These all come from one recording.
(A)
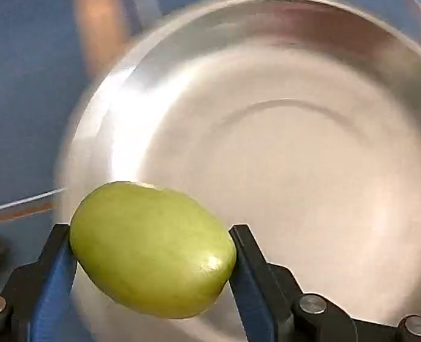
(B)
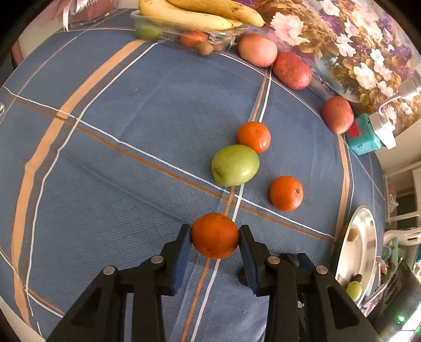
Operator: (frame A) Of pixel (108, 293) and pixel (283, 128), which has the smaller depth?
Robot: pixel (108, 293)
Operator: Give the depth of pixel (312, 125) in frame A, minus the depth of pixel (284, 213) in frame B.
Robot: 0.042 m
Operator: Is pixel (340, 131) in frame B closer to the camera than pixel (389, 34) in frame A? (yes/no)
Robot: no
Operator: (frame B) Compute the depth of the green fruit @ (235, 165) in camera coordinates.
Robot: about 0.136 m
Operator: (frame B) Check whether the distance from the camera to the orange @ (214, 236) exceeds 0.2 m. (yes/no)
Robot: no
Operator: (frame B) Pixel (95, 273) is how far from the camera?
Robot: about 0.099 m
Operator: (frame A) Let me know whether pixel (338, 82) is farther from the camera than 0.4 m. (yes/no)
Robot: no
